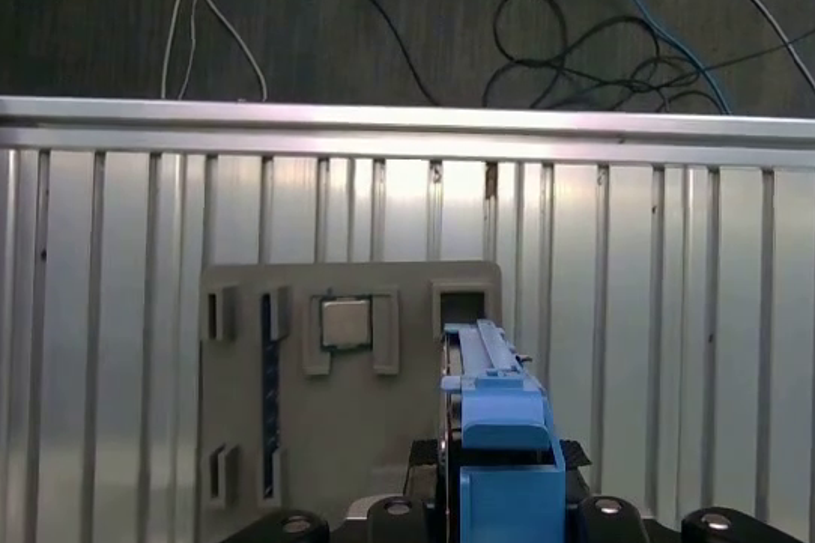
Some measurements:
I'd like to know the width of the small silver chip.

0.033 m.

Please report the distance between the lens and the disk.

0.122 m.

Measure how far the tray at [248, 397] and the disk at [495, 448] are from each other.

0.334 m.

